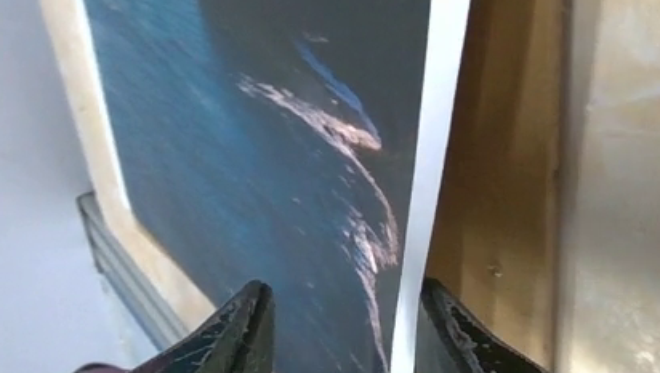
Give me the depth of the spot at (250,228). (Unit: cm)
It's about 26 centimetres away.
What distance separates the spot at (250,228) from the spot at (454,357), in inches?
It's about 7 inches.
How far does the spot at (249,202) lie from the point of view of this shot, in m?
Estimated at 0.25 metres.
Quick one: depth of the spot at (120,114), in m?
It's 0.37 metres away.
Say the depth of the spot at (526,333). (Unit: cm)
The spot at (526,333) sits about 15 centimetres away.
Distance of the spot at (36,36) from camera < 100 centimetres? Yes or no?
yes
